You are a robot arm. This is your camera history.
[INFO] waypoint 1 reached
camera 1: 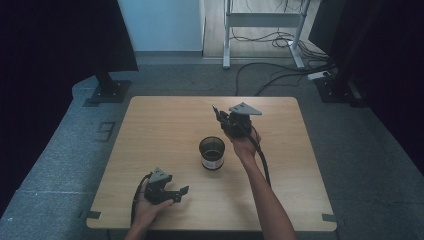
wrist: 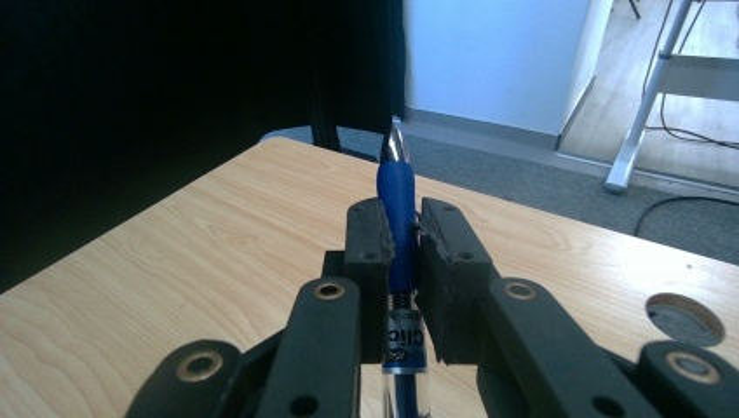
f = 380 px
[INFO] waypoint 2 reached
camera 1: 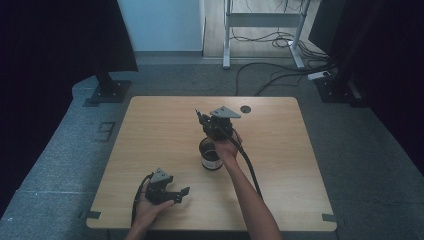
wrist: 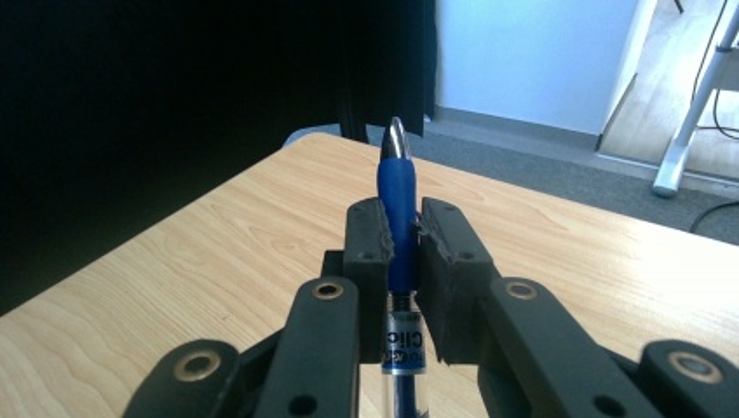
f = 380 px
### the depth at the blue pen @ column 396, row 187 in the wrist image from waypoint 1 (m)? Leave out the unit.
0.11

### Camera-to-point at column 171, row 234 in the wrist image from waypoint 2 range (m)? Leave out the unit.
0.41

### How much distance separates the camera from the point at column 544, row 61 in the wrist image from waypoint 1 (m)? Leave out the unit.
1.53

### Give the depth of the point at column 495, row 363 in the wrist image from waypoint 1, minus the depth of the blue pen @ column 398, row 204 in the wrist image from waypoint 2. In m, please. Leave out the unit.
-0.03

